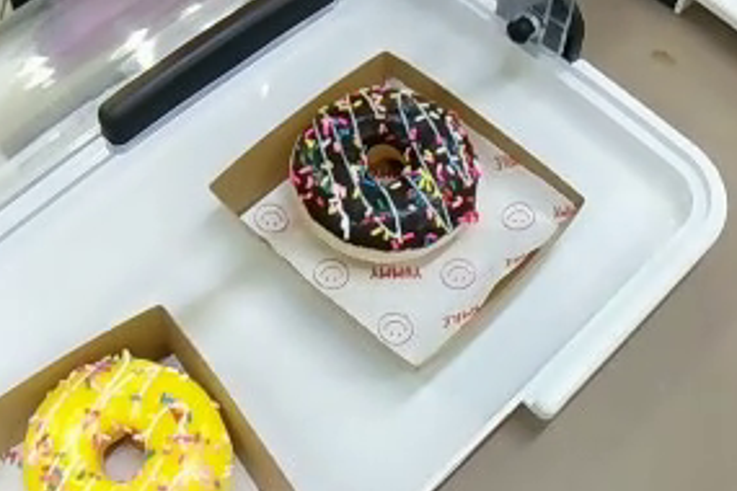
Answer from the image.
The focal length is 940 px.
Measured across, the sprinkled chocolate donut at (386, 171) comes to 9 cm.
